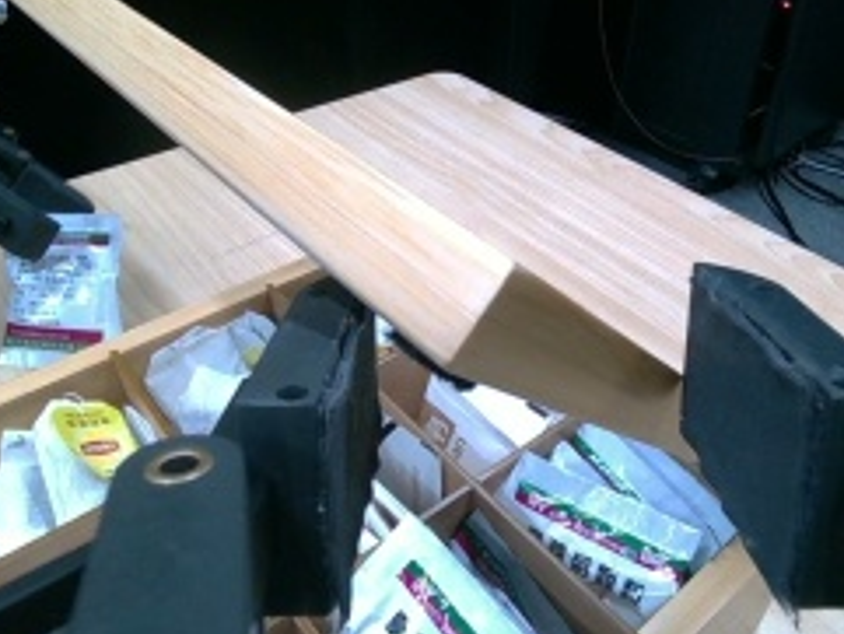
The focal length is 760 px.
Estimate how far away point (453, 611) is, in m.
0.216
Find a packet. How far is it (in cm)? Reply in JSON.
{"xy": [64, 285], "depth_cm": 40.0}
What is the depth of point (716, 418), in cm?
9.2
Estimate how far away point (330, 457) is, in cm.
7.2
